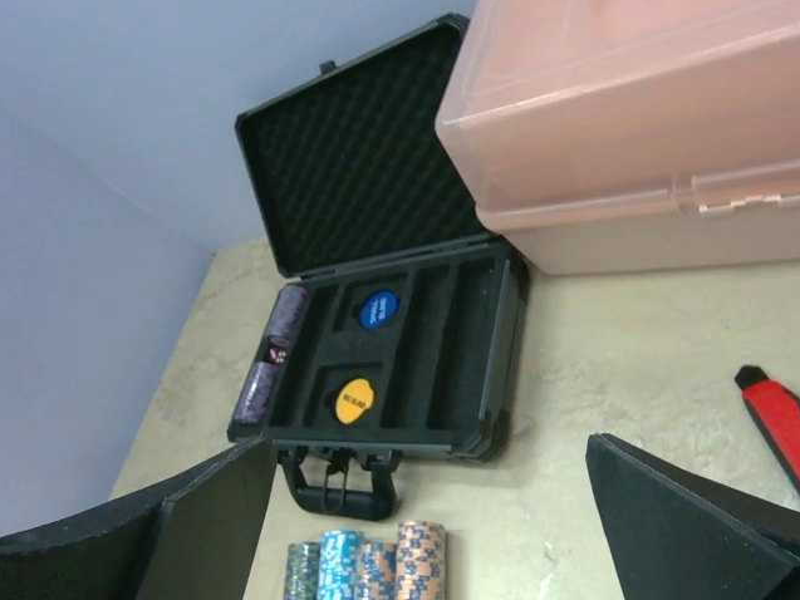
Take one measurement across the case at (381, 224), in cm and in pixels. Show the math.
Physical size ≈ 45.4 cm
Edges: (373, 519), (386, 46)
Size in pixels = √((386 − 373)² + (519 − 46)²) = 473 px
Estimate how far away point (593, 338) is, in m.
0.485
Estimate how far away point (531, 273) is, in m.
0.558
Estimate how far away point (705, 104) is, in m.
0.322
